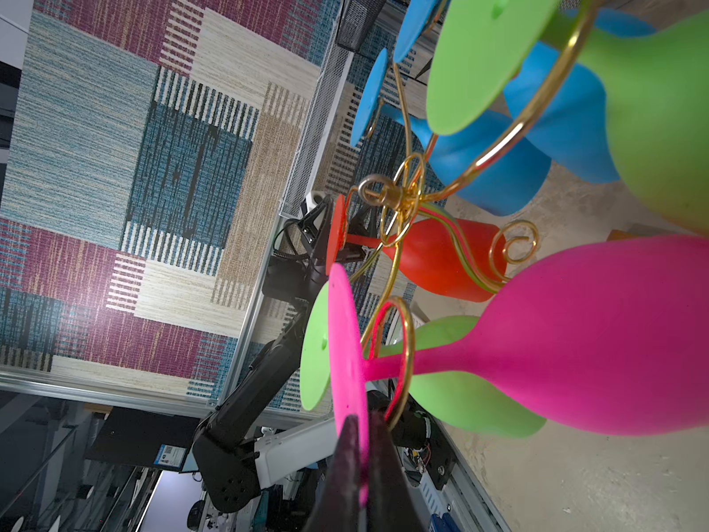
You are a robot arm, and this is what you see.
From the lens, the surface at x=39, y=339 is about 72.5cm away.
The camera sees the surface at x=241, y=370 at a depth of 83.3cm.
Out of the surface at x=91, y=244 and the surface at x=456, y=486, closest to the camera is the surface at x=456, y=486.
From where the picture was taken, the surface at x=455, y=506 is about 49.1cm away.
